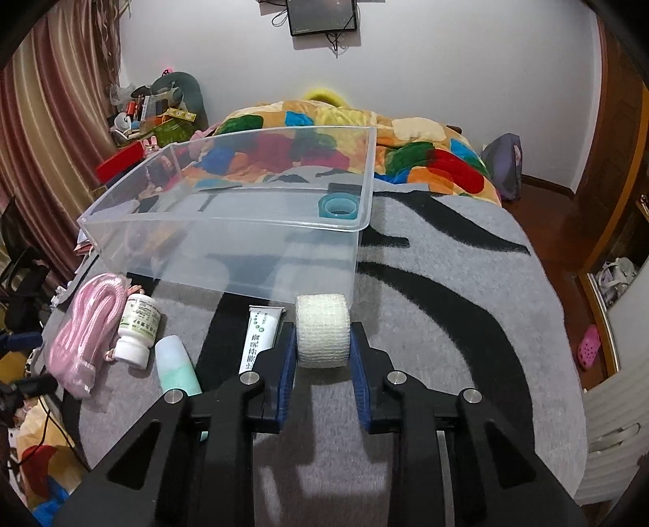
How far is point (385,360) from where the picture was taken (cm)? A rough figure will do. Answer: Around 9 centimeters.
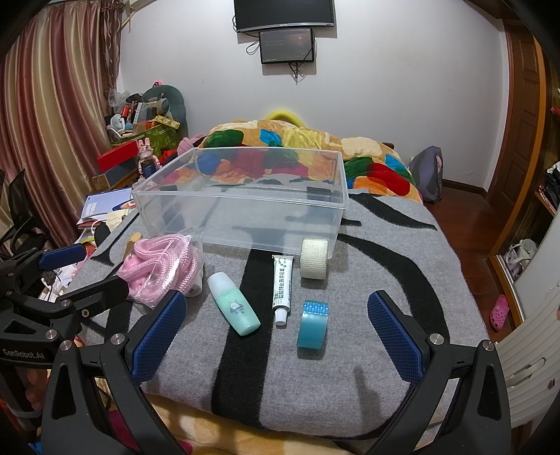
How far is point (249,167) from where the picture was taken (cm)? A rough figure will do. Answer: Around 35 centimeters.
